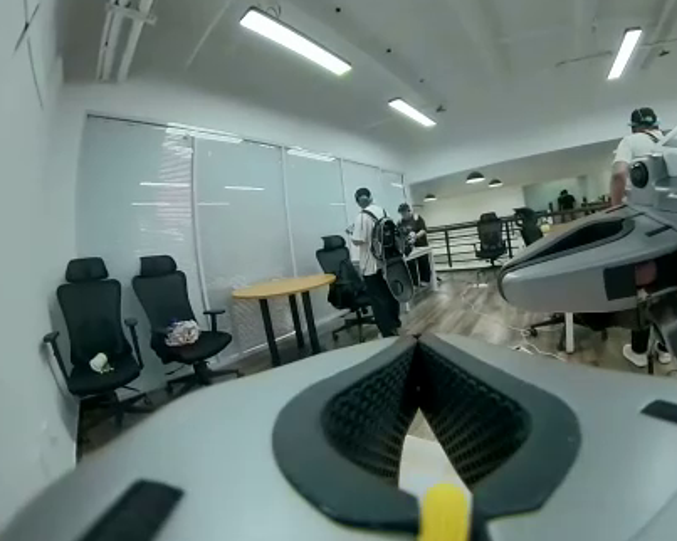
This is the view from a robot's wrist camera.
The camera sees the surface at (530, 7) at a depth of 138 cm.
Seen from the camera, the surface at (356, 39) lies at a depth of 235 cm.
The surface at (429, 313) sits 305 cm from the camera.
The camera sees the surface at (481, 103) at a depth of 361 cm.
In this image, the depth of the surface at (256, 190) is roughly 281 cm.
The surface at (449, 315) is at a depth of 283 cm.
